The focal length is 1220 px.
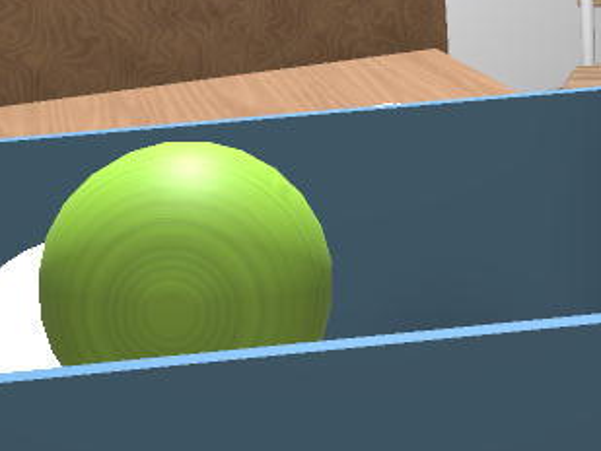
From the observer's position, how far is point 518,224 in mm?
451

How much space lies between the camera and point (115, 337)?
29.9cm

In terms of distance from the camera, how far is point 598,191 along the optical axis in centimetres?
44.6

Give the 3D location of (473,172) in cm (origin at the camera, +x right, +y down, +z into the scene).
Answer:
(6.3, -2.0, 44.4)

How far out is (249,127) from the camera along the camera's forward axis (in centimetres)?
43.9

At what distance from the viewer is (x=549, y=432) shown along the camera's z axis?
0.259 metres

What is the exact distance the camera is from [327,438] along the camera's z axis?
26.0cm

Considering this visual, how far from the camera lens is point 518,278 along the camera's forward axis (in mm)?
458

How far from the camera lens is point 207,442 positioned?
260mm

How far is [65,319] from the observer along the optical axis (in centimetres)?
30.6
